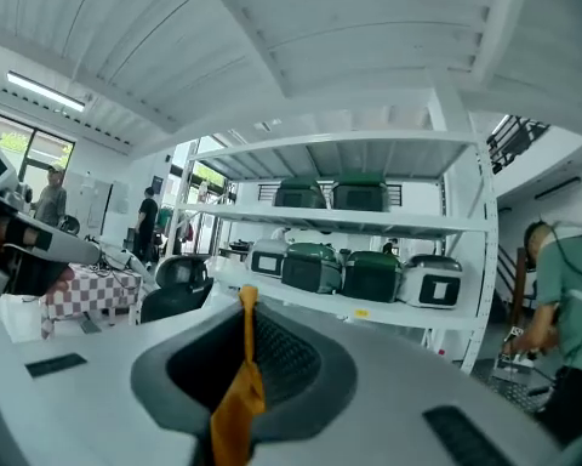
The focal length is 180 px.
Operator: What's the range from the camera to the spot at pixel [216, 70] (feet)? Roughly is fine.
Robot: 4
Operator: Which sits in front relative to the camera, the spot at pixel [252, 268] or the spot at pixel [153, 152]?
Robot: spot at pixel [252, 268]
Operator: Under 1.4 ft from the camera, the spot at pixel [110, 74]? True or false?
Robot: False
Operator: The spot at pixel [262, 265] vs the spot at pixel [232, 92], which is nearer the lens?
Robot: spot at pixel [262, 265]
